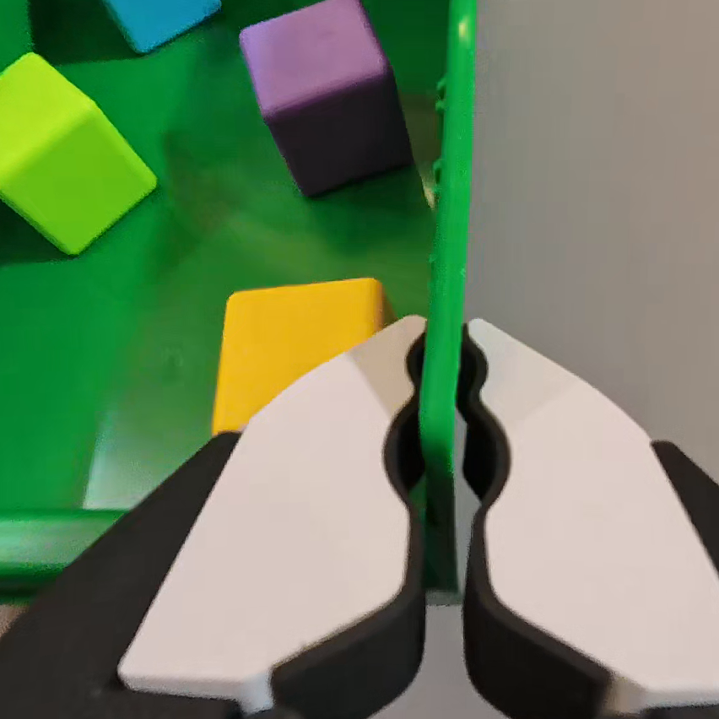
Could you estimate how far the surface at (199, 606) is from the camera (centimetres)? 7 centimetres, roughly.
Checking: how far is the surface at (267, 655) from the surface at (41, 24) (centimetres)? 32 centimetres
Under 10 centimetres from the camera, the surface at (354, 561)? Yes.
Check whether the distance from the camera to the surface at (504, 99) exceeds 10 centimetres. Yes.
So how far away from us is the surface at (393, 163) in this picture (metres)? It's about 0.24 metres away.
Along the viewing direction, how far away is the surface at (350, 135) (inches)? 9 inches from the camera.
